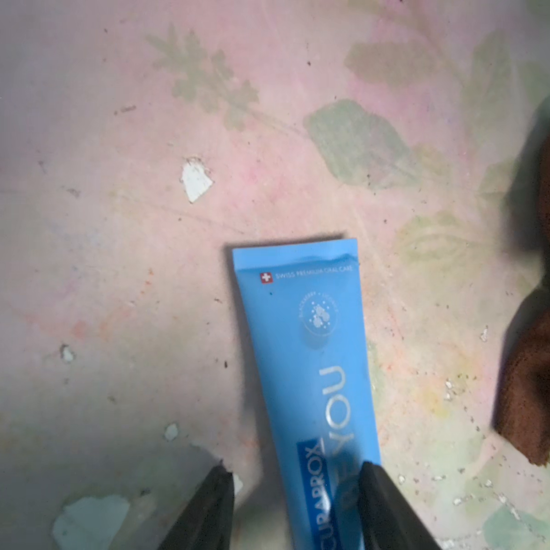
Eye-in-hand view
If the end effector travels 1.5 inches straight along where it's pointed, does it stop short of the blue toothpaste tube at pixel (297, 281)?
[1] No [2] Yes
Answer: 1
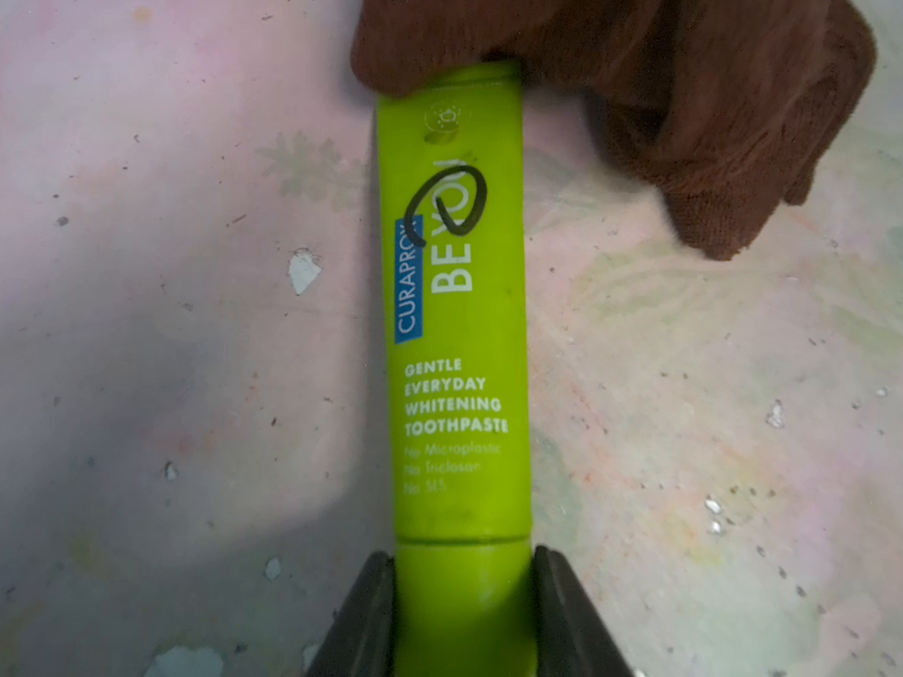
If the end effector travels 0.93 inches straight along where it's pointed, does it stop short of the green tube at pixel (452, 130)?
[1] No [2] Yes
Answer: 2
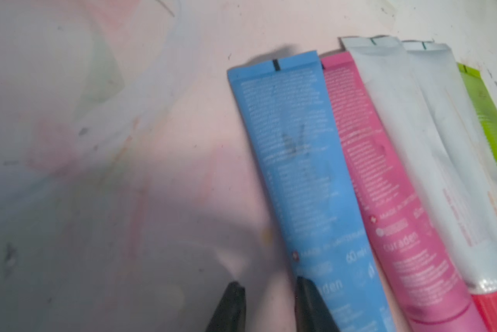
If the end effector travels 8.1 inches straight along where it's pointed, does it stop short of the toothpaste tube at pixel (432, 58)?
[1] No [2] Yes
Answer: 1
